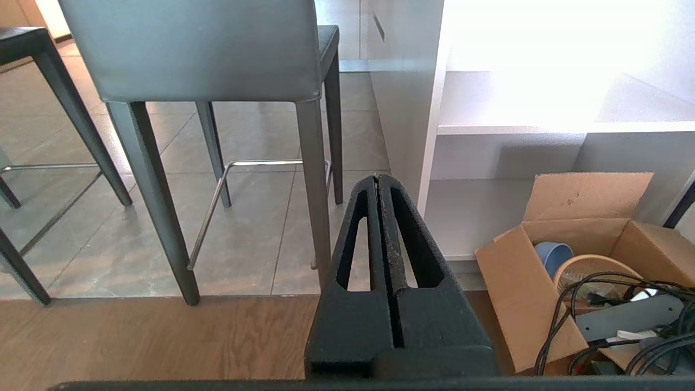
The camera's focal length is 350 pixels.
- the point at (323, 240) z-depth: 0.782 m
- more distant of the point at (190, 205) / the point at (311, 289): the point at (190, 205)
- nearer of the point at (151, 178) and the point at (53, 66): the point at (151, 178)
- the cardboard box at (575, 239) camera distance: 0.844 m
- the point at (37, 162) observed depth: 1.501 m
